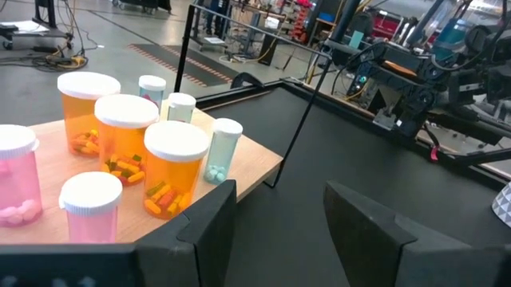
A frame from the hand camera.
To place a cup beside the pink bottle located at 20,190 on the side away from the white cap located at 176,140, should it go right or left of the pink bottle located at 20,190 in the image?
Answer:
Left.
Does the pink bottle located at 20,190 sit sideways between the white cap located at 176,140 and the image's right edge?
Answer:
No.
